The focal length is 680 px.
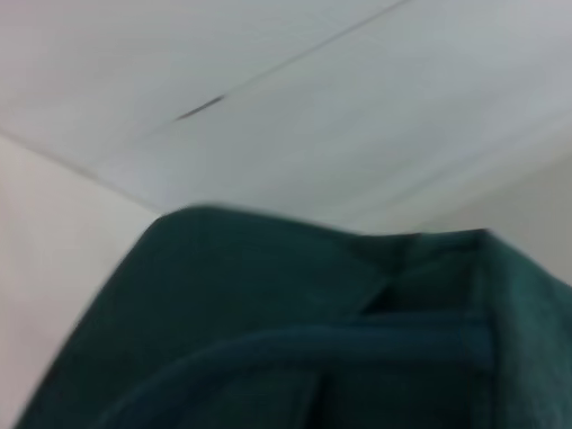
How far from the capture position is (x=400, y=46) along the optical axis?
0.67 m

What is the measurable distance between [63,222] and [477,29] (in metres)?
0.45

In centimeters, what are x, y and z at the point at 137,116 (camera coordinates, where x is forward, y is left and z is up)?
(58.4, 12.5, 8.3)

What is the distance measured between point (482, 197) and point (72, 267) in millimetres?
1335

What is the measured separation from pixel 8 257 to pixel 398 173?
2.452 ft

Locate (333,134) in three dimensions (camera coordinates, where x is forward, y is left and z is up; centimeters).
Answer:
(81.6, -5.7, 9.6)

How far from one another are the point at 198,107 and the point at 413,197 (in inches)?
31.31

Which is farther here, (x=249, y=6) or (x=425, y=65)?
(x=425, y=65)

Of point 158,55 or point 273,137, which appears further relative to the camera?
point 273,137

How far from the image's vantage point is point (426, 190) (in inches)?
52.24

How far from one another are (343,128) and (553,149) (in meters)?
0.87

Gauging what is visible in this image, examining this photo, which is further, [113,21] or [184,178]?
[184,178]

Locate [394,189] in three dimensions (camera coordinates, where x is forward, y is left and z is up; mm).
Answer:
(1205, -192, 44)

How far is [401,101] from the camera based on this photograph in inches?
31.84

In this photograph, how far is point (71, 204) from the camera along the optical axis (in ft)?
1.95

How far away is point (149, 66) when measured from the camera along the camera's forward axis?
20.54 inches

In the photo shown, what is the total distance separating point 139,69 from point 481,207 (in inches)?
52.52

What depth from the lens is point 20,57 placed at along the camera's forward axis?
45.2 centimetres

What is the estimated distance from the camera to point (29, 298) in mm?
466

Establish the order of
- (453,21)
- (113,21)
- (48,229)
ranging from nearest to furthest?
(113,21), (48,229), (453,21)

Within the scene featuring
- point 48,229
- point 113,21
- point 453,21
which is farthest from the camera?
point 453,21

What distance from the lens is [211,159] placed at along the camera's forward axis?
732mm

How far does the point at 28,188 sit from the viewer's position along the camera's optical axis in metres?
0.53
